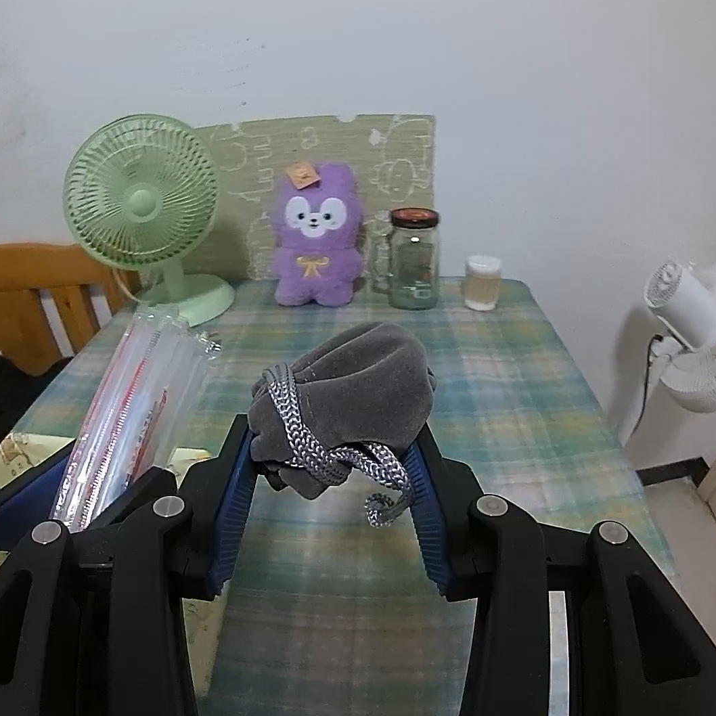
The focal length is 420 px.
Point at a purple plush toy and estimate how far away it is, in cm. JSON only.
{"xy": [315, 220], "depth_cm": 60.5}
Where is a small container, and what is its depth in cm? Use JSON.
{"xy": [480, 269], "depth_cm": 58.1}
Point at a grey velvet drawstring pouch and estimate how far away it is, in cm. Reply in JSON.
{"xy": [352, 400], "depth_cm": 10.2}
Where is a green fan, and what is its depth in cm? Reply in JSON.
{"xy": [142, 193], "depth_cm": 46.4}
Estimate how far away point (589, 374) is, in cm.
78.8
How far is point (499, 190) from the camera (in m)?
0.632
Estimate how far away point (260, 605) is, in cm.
24.9
